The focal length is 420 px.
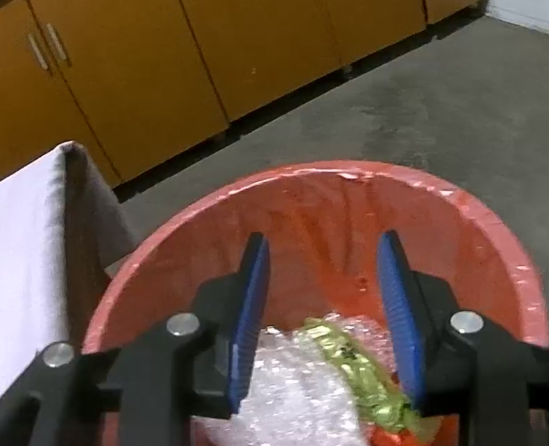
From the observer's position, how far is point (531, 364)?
0.069 metres

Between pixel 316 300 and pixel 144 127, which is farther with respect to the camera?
pixel 144 127

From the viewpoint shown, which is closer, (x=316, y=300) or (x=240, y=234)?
(x=240, y=234)

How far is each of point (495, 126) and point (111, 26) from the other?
1036mm

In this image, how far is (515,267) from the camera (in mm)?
197

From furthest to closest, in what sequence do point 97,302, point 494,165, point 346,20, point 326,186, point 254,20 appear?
point 346,20
point 254,20
point 494,165
point 97,302
point 326,186

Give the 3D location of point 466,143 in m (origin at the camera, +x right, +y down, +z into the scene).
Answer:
(0.479, -0.187, 0.960)

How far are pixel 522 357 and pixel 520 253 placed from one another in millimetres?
158

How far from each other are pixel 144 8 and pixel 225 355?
108.8 cm

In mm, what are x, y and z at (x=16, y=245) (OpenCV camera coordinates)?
(-252, 33, 356)

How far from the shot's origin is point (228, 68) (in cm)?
114.1

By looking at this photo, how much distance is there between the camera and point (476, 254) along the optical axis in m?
0.234

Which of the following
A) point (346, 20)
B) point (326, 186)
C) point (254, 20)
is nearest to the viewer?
point (326, 186)

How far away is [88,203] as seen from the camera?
0.496m

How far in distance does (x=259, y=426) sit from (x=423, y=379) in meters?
0.243

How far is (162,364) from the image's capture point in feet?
0.241

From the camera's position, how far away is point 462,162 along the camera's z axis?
92.4 centimetres

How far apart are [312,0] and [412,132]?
491 mm

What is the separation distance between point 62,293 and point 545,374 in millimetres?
305

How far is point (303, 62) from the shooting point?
1217 millimetres

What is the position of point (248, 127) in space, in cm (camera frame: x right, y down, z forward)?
(-8.6, -30.1, 132.1)

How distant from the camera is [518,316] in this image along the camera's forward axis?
18.2 centimetres

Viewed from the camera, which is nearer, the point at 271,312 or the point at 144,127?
the point at 271,312
